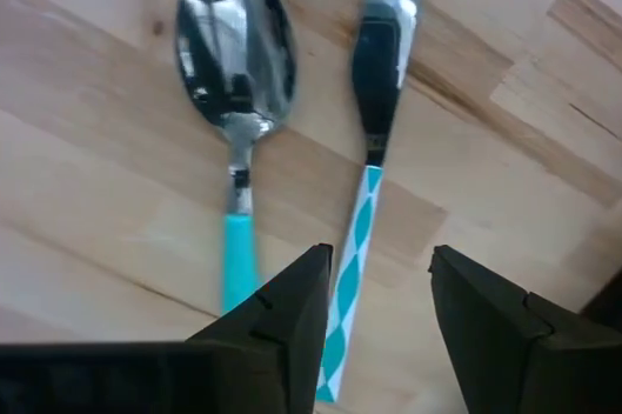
[request] Wiping the photo from its right edge toward its left edge, which gets reached sooner, the knife located at <373, 67> or the spoon located at <234, 39>?
[reply] the knife
[request] If the camera were pointing due north, would the spoon located at <234, 39> be east or west of the teal-and-white striped utensil handle located at <342, 313>?
[reply] west
[request] If you crop this photo from the top edge downward, is the spoon located at <234, 39> the last of the two to be cut away, compared with the teal-and-white striped utensil handle located at <342, 313>?
[reply] no
